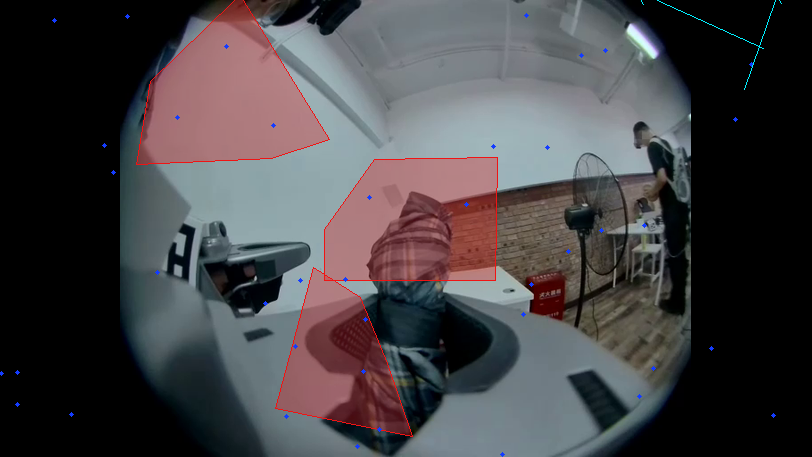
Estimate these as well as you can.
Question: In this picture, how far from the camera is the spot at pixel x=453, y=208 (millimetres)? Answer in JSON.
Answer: {"result_mm": 1378}

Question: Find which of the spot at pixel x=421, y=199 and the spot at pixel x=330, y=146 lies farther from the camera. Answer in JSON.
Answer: {"result": "spot at pixel x=330, y=146"}

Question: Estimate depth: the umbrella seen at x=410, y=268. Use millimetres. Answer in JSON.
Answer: {"result_mm": 93}

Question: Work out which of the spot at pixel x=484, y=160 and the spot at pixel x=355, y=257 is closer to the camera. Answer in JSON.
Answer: {"result": "spot at pixel x=355, y=257"}

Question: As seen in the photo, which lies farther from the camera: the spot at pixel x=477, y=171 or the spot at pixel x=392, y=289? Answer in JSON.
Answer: {"result": "spot at pixel x=477, y=171"}

